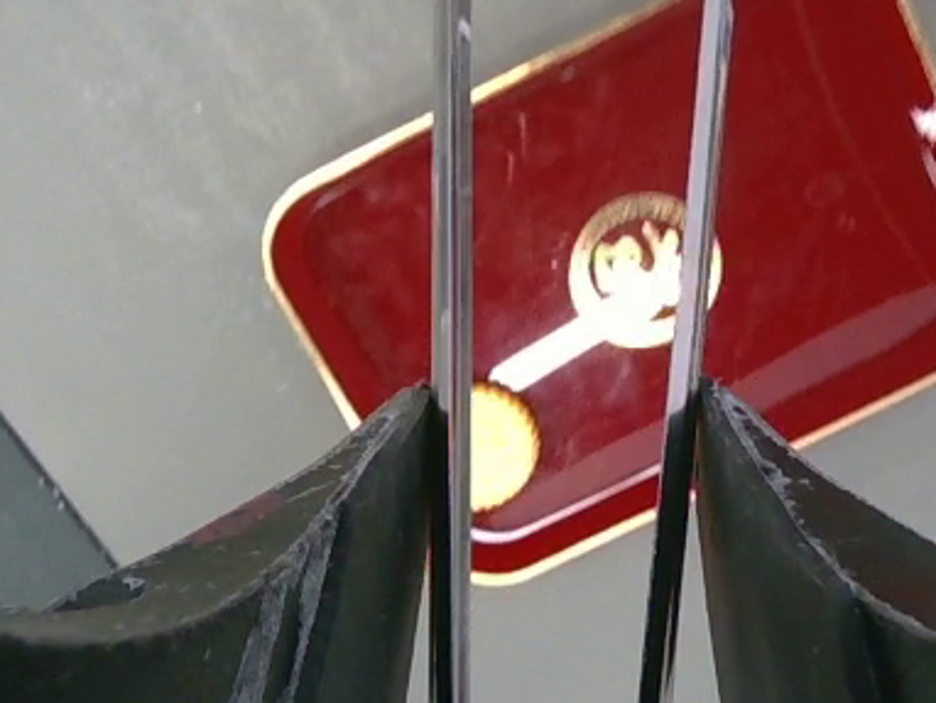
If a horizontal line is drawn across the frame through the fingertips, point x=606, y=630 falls below it.
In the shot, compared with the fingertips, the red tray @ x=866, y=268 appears higher.
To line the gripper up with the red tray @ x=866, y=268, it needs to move 0.108 metres to the right.
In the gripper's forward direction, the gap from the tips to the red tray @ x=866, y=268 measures 0.154 metres.
